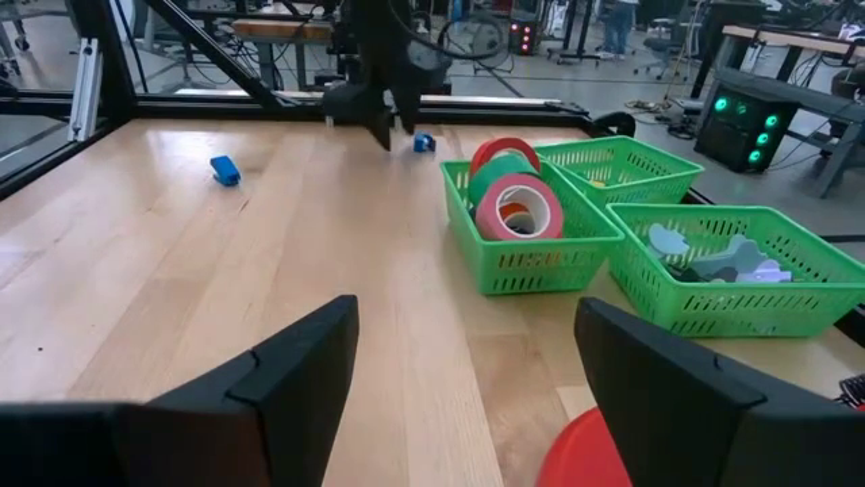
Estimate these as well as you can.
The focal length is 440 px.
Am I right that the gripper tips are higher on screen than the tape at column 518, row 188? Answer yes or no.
No.
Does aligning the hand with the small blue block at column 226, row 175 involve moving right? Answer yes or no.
no
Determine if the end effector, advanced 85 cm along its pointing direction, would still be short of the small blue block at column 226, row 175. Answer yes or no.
no
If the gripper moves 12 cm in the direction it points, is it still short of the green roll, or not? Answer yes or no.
yes
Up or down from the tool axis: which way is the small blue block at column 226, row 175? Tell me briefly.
Move the gripper down.
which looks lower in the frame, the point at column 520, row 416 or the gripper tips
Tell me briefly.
In the frame, the point at column 520, row 416 appears lower than the gripper tips.
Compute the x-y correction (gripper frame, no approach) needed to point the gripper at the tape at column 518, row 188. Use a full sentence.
Move the gripper 5.5 cm to the right and 2.3 cm down.
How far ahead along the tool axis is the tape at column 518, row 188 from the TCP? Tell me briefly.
23.6 cm from the fingertips.
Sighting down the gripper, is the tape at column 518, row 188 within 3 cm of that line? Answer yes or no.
no
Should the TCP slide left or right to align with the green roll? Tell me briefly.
Right, no doubt.
